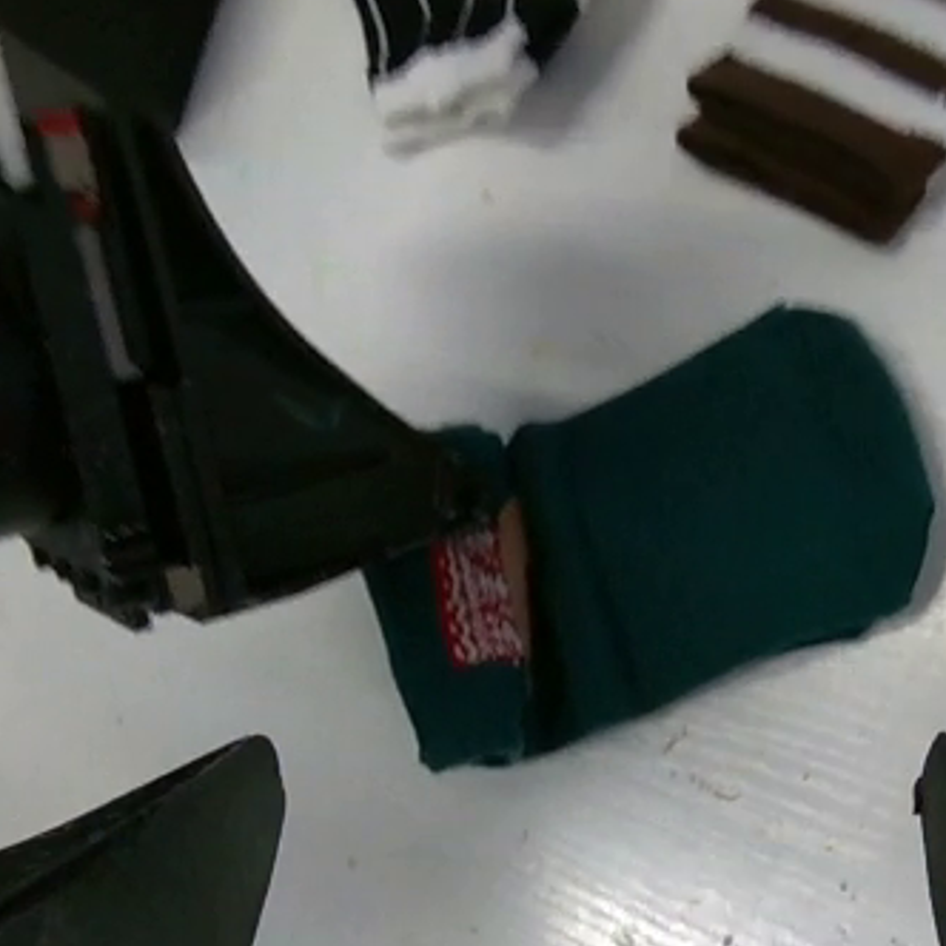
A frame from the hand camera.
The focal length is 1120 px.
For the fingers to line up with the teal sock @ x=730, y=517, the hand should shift 0.028 meters to the right.
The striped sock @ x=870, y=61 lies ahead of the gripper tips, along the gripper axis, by 0.209 meters.
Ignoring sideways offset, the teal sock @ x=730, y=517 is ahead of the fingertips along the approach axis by 0.123 meters.
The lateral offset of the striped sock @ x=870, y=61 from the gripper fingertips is 0.063 meters to the right.
